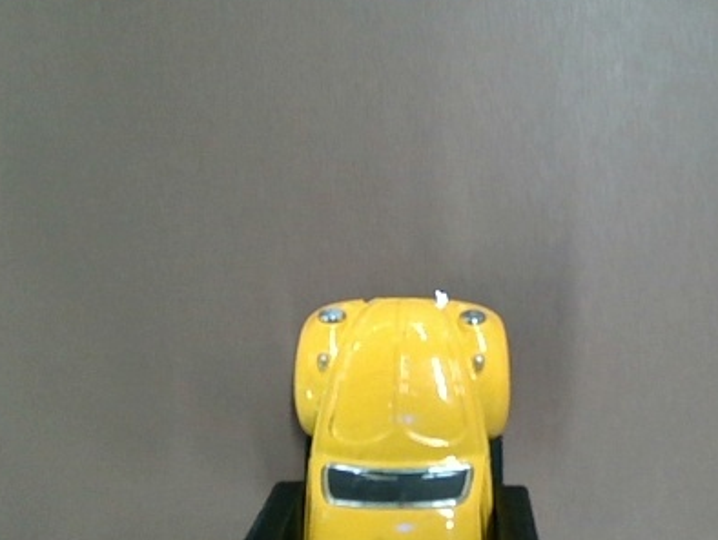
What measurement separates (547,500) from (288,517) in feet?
0.205

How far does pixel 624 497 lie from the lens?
0.534 ft

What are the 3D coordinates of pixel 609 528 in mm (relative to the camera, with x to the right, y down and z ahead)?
(60, 62, 163)

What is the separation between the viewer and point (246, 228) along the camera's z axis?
0.578ft

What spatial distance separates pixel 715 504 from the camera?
0.525 feet

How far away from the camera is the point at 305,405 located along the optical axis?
5.98 inches

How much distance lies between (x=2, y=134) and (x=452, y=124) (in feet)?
0.362

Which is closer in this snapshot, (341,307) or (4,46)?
(341,307)

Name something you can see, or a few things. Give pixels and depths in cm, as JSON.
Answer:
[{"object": "car", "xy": [398, 484], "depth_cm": 13.5}]

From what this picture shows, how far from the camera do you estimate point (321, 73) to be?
0.176m

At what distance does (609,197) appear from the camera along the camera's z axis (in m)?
0.167

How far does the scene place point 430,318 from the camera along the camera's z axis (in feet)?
0.482

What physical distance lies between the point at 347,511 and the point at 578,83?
0.371 ft

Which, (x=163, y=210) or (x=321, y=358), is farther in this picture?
(x=163, y=210)

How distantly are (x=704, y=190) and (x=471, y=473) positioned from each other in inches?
3.58

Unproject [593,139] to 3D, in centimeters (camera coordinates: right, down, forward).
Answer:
(5.8, -3.2, 16.8)

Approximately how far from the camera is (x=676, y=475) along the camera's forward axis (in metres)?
0.161
